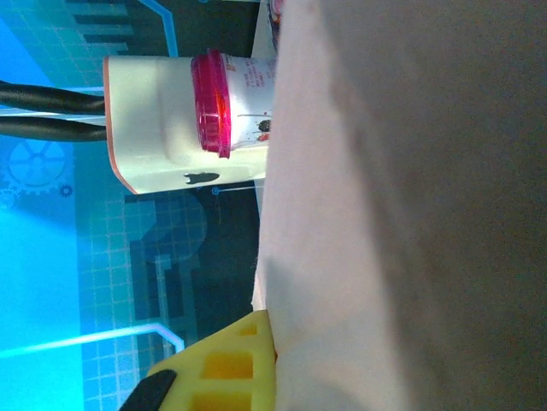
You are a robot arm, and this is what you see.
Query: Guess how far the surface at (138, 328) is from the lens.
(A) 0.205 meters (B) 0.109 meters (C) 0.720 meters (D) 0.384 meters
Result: C
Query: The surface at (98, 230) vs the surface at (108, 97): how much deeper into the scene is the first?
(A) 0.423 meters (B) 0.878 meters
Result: A
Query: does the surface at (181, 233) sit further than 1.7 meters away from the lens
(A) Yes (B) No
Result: B
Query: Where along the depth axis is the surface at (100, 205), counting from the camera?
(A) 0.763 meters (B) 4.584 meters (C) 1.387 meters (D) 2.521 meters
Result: A
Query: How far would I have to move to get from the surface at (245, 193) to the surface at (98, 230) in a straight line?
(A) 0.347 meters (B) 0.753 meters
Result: A
